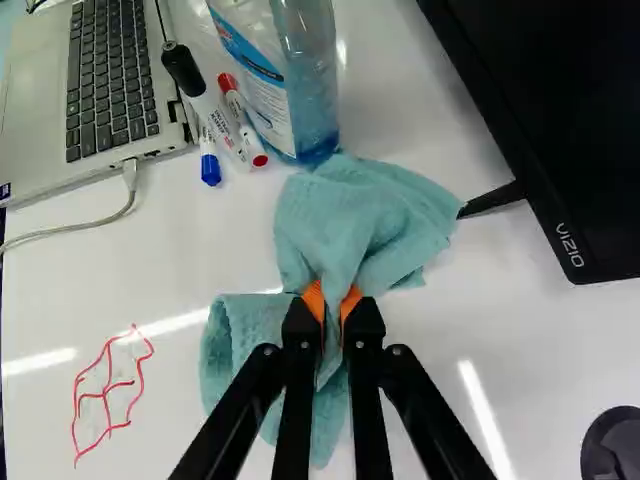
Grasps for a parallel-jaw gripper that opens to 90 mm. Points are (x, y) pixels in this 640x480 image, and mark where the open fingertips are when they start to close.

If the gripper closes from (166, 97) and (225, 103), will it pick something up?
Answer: Yes

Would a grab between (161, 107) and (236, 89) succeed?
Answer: Yes

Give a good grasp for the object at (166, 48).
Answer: [[175, 84], [226, 89]]

